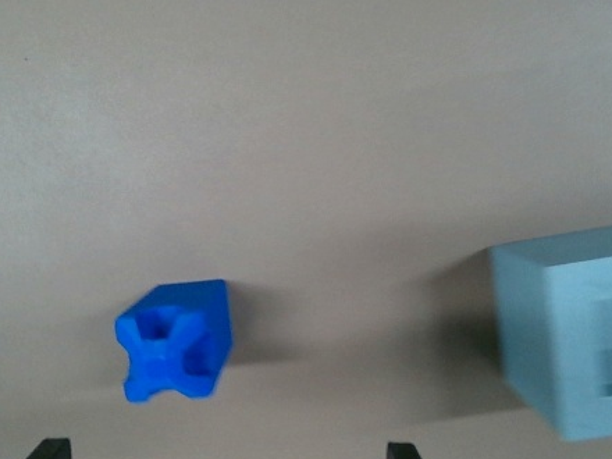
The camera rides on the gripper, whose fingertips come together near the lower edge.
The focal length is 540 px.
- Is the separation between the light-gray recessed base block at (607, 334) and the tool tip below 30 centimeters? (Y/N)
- Y
